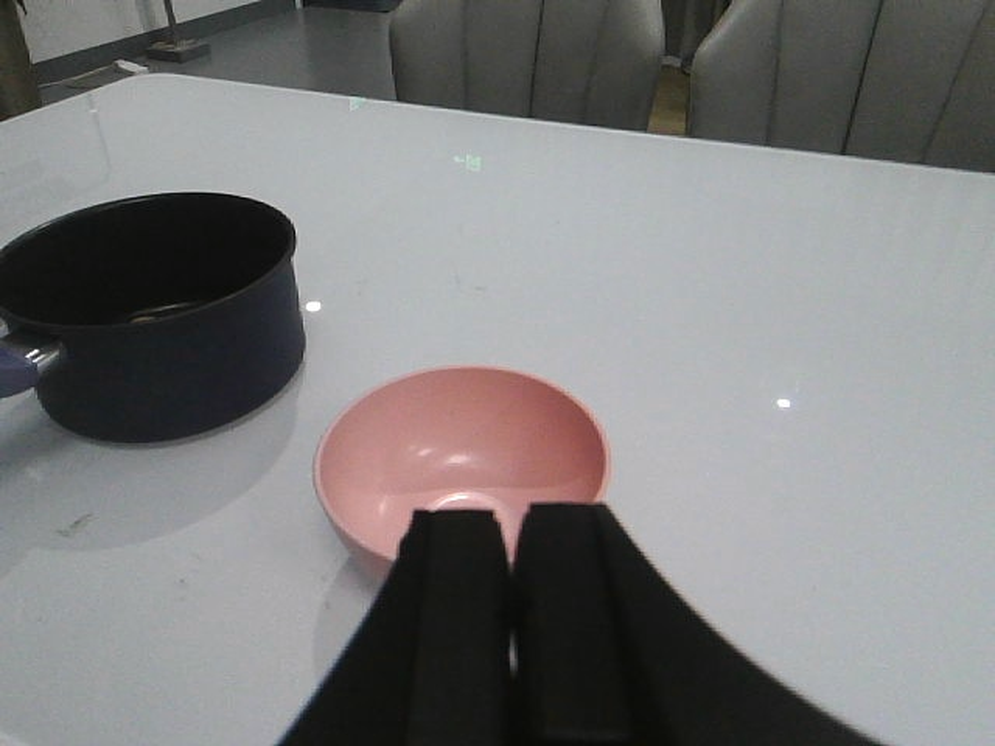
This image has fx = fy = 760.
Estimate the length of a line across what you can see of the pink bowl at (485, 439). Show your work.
Actual size ≈ 13.4 cm
Edge pixels: (315, 487), (606, 442)
Apparent size = √((606 - 315)² + (487 - 442)²) = 294 px
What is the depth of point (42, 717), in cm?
31.1
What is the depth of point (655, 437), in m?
0.447
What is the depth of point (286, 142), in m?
0.865
